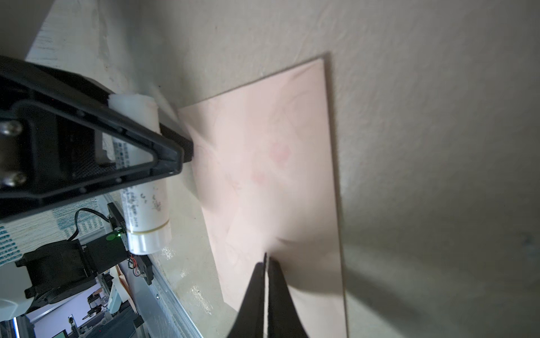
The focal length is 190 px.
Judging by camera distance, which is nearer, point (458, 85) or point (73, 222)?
point (458, 85)

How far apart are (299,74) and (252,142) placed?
0.123 ft

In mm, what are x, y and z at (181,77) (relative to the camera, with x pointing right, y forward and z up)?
(-53, 118, 52)

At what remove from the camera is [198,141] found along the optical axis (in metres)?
0.126

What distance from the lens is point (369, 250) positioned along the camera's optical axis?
75 millimetres

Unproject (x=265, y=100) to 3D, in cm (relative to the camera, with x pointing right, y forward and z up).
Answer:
(-0.1, 8.3, 2.7)

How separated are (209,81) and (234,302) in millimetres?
165

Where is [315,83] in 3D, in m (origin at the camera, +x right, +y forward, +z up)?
(0.017, 0.068, 0.028)

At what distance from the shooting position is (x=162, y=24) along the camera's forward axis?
0.377ft

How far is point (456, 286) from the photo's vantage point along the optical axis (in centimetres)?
6.0

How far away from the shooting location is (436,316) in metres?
0.067

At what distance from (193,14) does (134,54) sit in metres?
0.093

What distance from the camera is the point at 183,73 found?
116mm

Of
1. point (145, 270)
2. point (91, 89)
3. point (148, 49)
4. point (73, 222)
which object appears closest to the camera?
point (91, 89)

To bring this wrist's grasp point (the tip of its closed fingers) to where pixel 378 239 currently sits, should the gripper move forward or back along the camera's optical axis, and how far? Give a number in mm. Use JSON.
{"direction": "back", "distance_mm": 22}

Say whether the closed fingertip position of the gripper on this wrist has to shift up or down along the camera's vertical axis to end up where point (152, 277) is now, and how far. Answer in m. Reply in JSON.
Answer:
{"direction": "down", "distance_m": 0.155}

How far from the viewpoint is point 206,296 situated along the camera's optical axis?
0.694ft

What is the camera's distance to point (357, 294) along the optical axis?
0.084 meters

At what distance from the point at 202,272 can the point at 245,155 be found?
0.155m

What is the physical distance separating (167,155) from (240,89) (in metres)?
0.054

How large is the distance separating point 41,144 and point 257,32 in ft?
0.364

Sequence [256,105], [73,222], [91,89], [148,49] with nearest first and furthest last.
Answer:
[256,105]
[91,89]
[148,49]
[73,222]

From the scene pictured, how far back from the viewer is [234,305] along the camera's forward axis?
0.165 meters

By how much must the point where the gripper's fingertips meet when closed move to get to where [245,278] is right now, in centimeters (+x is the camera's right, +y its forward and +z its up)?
(-1.5, 4.6, -2.7)

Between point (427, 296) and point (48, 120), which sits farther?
point (48, 120)

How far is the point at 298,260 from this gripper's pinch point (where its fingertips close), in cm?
1.9

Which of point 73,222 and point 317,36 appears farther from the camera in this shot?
point 73,222
